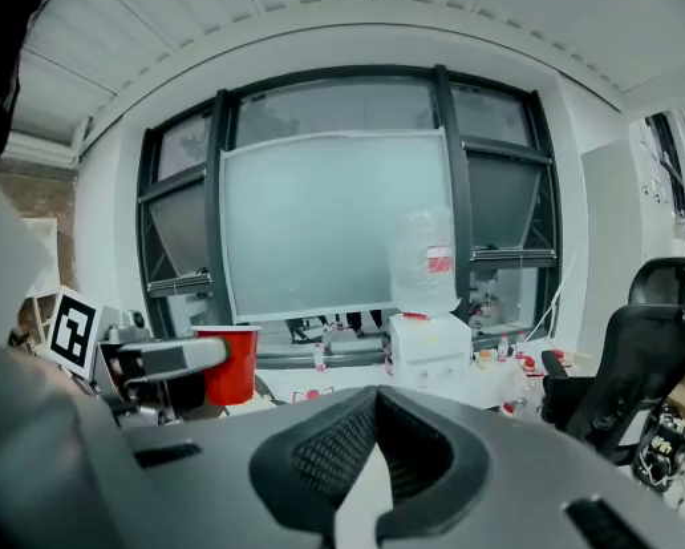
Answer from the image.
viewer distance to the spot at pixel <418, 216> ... 2.2 feet
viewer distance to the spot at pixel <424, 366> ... 2.4 feet
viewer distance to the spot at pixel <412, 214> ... 2.3 feet
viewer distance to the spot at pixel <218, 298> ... 4.5 feet
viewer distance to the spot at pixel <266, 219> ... 4.5 feet
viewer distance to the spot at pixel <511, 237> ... 4.0 feet
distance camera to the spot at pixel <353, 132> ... 4.1 feet
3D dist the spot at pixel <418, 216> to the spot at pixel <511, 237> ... 3.8 feet
